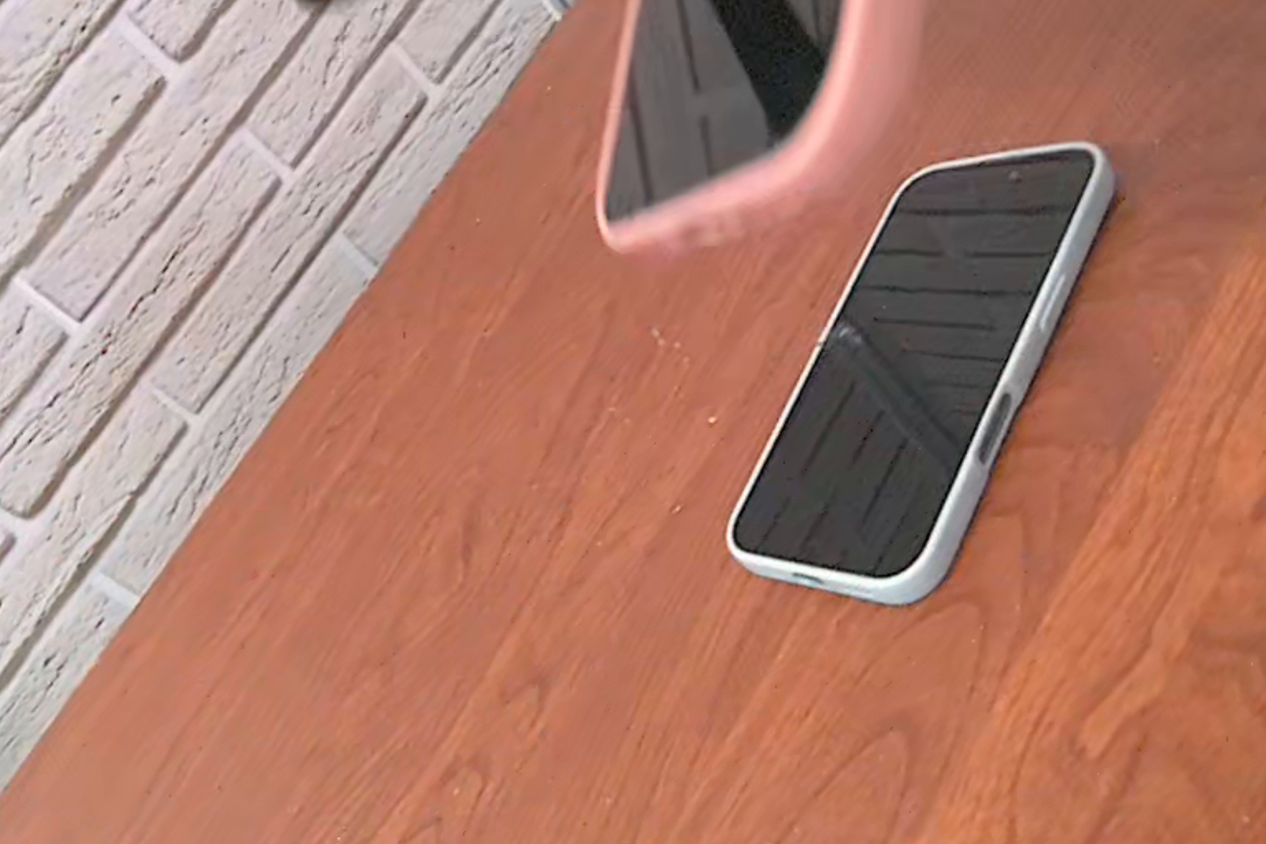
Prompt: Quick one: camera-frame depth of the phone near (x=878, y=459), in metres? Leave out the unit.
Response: 0.334

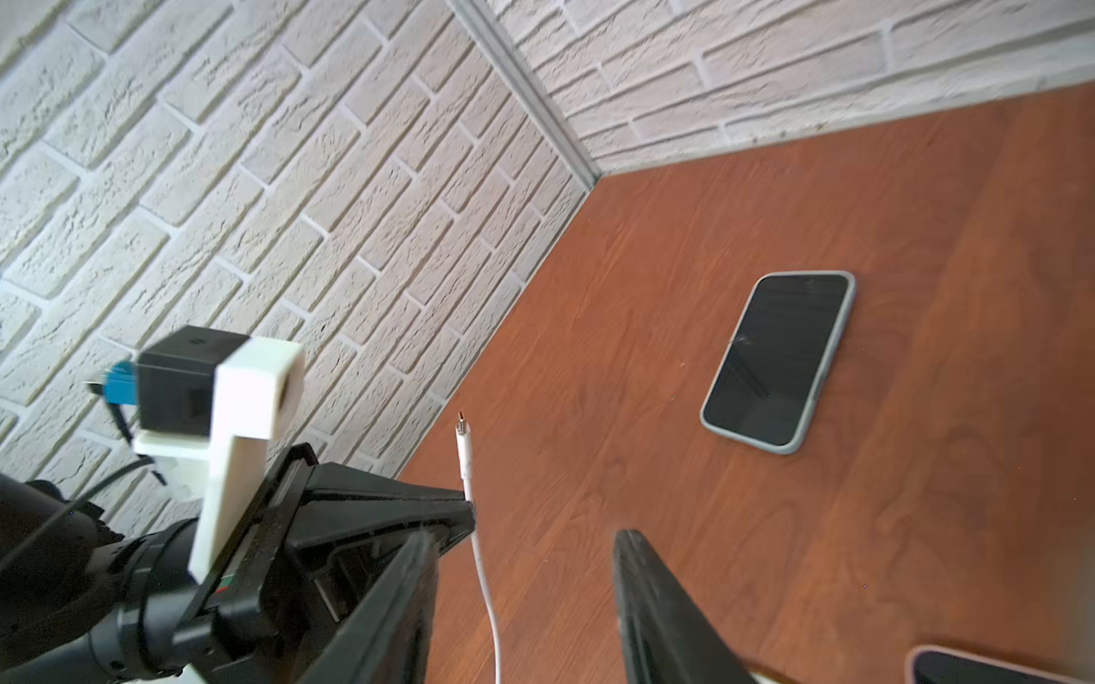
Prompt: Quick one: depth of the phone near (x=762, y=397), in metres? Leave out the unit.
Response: 0.306

